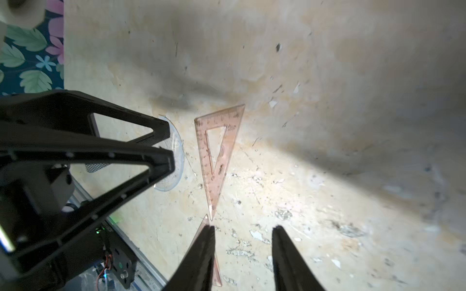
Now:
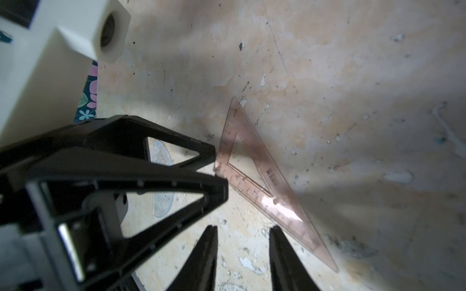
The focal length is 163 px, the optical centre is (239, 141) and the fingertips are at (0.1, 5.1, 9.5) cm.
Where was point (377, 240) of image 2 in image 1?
[367, 226]
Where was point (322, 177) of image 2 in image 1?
[336, 179]
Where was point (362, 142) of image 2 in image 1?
[373, 160]
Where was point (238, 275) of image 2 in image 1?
[248, 244]
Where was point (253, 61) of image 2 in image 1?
[290, 67]
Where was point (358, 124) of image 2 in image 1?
[373, 145]
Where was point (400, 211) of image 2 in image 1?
[387, 209]
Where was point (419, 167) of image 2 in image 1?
[407, 184]
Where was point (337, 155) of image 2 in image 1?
[351, 165]
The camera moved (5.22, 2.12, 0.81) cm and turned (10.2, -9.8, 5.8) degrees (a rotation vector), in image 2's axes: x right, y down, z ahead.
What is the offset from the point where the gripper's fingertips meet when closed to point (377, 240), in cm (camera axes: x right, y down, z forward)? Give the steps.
Match in image 1: (367, 226)
Lens distortion: small
With the camera's turn undone = (367, 226) rotated by (-10.2, 9.8, -5.8) degrees = (455, 269)
Parallax in x = 455 − 377 = 78 px
Pixels from centre = 455 − 239 = 216 px
Depth = (focal length × move right − pixels from centre × move ahead) ÷ parallax = (163 × 5.22 − 216 × 0.81) ÷ 78 = (850.86 − 174.96) ÷ 78 = 675.9 ÷ 78 = 8.7 cm
Right of the camera ≈ 7.3 cm
Down from the camera ≈ 4.9 cm
From the fingertips = (right, down, depth) − fingertips = (7.3, 4.9, 8.7) − (0.1, 5.1, 9.5) = (7.2, -0.2, -0.8) cm
Would the fingertips close on that exact spot? no
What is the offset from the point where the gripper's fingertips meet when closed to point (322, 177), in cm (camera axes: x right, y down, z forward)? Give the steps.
Match in image 1: (336, 179)
Lens distortion: small
With the camera's turn undone = (336, 179) rotated by (-10.2, 9.8, -5.8) degrees = (392, 205)
Parallax in x = 392 − 322 = 70 px
Pixels from centre = 392 − 239 = 153 px
Depth = (focal length × move right − pixels from centre × move ahead) ÷ parallax = (163 × 5.22 − 153 × 0.81) ÷ 70 = (850.86 − 123.93) ÷ 70 = 726.93 ÷ 70 = 10.4 cm
Right of the camera ≈ 5.3 cm
Down from the camera ≈ 2.1 cm
From the fingertips = (right, down, depth) − fingertips = (5.3, 2.1, 10.4) − (0.1, 5.1, 9.5) = (5.2, -3.0, 0.9) cm
Would the fingertips close on that exact spot? no
